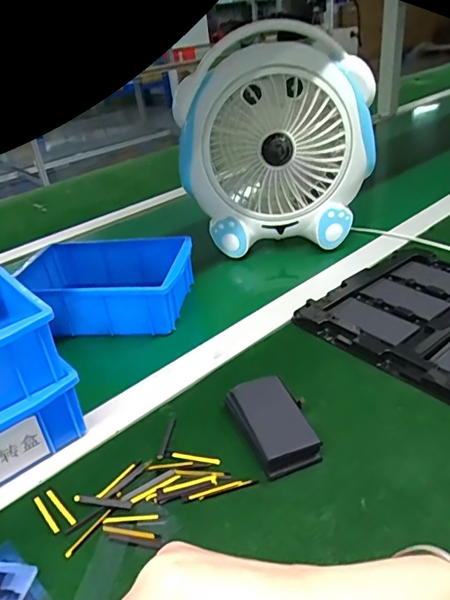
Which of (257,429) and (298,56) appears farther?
(298,56)

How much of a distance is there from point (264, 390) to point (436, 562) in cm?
21.2

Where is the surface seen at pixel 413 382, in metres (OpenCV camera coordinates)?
(0.169, 0.074, 0.427)

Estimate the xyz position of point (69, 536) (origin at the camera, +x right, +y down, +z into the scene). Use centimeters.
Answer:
(-10.8, 16.4, 33.0)

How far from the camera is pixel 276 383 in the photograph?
1.365 ft

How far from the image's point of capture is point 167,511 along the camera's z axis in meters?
0.34

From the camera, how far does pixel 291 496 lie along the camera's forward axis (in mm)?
339

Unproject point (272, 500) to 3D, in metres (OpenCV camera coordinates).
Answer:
(0.033, 0.142, 0.337)

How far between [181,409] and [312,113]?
41.4 centimetres

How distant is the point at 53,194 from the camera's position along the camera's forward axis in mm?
1097

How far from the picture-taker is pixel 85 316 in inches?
21.12

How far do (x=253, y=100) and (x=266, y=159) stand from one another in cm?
7.5

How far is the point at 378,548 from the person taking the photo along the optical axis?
0.30 meters

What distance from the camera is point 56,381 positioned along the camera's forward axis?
0.37 meters

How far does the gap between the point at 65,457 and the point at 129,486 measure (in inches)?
2.63

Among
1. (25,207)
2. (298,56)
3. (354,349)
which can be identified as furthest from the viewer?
(25,207)

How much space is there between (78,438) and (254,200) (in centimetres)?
41.3

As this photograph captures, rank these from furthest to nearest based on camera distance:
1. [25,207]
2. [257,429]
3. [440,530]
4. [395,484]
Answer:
[25,207] → [257,429] → [395,484] → [440,530]

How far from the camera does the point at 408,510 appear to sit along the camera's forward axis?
322 mm

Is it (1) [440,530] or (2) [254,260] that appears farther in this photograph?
(2) [254,260]

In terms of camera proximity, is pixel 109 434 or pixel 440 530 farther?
pixel 109 434

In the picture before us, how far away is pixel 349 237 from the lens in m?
0.75

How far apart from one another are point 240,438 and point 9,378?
18.3 cm
